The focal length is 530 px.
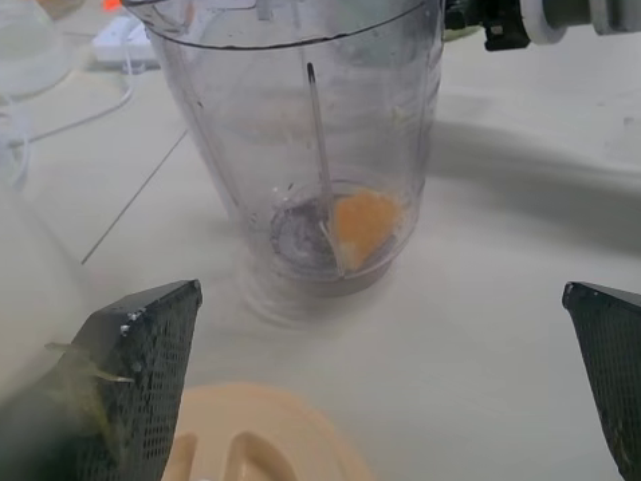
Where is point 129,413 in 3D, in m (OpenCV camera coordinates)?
(-0.024, 0.022, 0.066)

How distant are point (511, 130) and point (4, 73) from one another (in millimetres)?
462

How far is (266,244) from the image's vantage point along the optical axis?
25.8 cm

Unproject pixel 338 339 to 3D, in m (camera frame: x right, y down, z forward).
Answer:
(0.010, 0.053, 0.278)

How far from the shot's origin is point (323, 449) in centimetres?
21.8

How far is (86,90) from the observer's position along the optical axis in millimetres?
517

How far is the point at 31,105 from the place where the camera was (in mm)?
506

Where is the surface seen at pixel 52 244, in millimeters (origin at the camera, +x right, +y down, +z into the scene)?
(-123, 2, 246)

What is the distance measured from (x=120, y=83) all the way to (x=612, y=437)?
0.532 meters

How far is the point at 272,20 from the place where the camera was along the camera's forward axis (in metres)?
0.164

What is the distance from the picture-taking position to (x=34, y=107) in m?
0.501

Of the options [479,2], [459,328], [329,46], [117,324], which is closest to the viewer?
[117,324]

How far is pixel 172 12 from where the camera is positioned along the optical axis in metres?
0.170

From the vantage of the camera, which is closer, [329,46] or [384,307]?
[329,46]

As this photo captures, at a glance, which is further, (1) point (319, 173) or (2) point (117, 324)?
(1) point (319, 173)

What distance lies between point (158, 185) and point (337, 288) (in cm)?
18.8

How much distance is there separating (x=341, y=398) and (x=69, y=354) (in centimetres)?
20.2

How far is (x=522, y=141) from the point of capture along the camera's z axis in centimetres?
37.9

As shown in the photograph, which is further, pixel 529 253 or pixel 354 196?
pixel 529 253

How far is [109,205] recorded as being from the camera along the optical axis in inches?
15.25

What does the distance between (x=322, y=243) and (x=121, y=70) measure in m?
0.393

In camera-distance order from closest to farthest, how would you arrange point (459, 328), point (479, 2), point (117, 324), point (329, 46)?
point (117, 324)
point (329, 46)
point (459, 328)
point (479, 2)

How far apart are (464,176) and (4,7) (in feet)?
1.518
